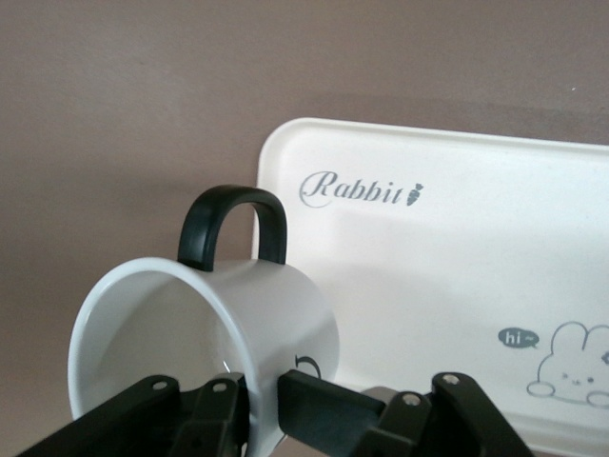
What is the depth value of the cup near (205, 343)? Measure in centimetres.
Looks like 20.0cm.

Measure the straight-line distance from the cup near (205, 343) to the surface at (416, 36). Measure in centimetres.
Somewhere around 23.8cm.

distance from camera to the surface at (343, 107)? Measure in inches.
That's 10.4in.

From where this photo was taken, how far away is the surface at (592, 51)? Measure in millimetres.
The surface at (592, 51) sits about 235mm away.

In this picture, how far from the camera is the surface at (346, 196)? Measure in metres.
I'd say 0.271m.

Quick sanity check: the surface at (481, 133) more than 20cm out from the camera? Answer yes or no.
yes

